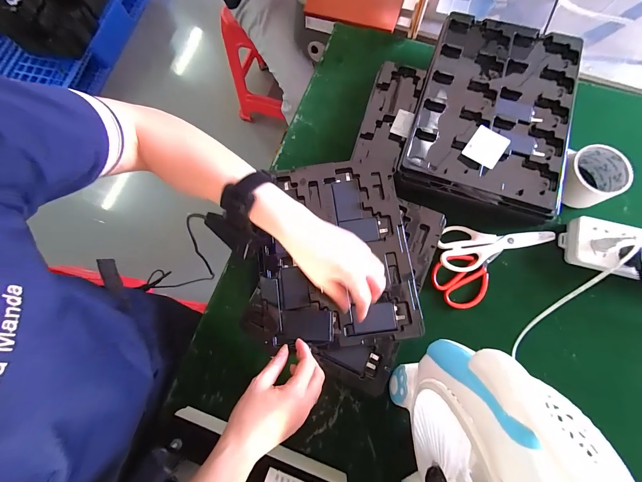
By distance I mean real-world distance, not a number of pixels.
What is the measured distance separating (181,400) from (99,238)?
1.858ft

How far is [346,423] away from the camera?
0.428m

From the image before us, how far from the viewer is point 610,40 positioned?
2.809 feet

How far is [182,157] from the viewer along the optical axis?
0.308 m

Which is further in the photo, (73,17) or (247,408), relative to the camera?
(73,17)

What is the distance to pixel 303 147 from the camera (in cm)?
53.5

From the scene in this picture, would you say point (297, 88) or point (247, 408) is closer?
point (247, 408)

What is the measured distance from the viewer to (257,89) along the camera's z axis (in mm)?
1518

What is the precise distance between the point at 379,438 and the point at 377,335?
159 mm

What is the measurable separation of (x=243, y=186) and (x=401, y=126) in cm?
33.3

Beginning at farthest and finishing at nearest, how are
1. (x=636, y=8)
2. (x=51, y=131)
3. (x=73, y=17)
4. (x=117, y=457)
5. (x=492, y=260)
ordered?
1. (x=73, y=17)
2. (x=636, y=8)
3. (x=492, y=260)
4. (x=117, y=457)
5. (x=51, y=131)

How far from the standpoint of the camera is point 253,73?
1477 mm

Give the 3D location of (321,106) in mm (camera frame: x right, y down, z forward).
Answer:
(1, -260, 556)

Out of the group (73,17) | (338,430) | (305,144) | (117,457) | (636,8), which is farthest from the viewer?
(73,17)

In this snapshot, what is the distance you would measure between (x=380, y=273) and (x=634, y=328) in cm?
44.3

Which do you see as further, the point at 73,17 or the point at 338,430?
the point at 73,17

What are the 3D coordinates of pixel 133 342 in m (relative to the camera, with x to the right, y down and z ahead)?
(-0.218, 0.117, 0.334)

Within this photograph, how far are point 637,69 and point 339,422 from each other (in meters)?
1.003

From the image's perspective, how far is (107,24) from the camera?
4.955 ft

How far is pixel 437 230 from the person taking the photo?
437 mm

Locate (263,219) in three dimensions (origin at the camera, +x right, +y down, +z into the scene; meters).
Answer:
(-0.064, -0.024, 0.316)

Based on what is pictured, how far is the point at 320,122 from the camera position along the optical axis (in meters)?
0.547

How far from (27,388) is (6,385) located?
10 mm
